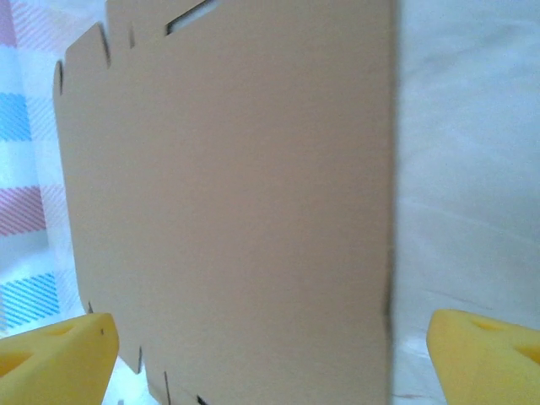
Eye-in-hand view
Q: Which is at less depth: pixel column 521, row 276 or pixel column 412, row 218?
A: pixel column 521, row 276
Q: Which is at less depth: pixel column 85, row 158 or pixel column 497, row 29?
A: pixel column 497, row 29
Q: Which is at less depth: pixel column 80, row 387 or pixel column 131, row 344?
A: pixel column 80, row 387
Q: Depth to pixel column 160, row 18, please. In centimeters, please. A rough figure will do. Write numbers in words.
A: twenty-three centimetres
Q: What's the spatial distance between pixel column 80, row 387 and pixel column 131, row 344 in centimeters? A rough figure will do. Write numbers in words.
A: thirty-two centimetres
Q: Distance between pixel column 521, row 276 and pixel column 412, row 218 please
In centimeters, please. A rough figure will do. Write numbers in words.
A: four centimetres
